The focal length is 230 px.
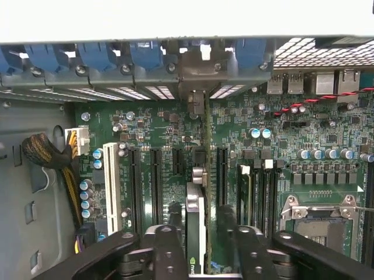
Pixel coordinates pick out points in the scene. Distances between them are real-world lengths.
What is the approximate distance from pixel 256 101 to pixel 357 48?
0.294 ft

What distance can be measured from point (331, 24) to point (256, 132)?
0.147 m

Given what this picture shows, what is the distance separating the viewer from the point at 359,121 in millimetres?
210

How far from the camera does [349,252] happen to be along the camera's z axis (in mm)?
222

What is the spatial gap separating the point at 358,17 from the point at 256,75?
44 mm

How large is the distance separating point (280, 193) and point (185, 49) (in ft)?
0.565

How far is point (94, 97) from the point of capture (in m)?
0.168

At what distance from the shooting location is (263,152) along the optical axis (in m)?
0.209

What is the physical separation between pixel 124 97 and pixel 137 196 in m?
0.093

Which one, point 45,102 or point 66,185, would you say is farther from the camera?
point 66,185

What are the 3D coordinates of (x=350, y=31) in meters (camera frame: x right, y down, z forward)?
(0.044, -0.030, 0.060)

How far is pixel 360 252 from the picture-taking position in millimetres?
223

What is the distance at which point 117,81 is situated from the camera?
10.3cm

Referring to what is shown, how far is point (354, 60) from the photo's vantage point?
0.155 metres

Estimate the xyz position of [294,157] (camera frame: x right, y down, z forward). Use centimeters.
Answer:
(10.1, 1.4, 21.4)

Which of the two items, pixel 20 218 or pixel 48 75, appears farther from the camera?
pixel 20 218

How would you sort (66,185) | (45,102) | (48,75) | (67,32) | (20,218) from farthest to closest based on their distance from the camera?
(66,185), (45,102), (20,218), (48,75), (67,32)

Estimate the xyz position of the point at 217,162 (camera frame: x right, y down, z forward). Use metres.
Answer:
(0.028, 0.019, 0.213)

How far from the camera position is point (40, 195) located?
171mm

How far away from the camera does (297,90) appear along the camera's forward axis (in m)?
0.191

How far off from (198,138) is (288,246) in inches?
5.26

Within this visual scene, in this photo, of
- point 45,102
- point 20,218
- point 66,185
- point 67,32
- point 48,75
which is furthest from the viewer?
point 66,185

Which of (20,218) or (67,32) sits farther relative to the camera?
(20,218)
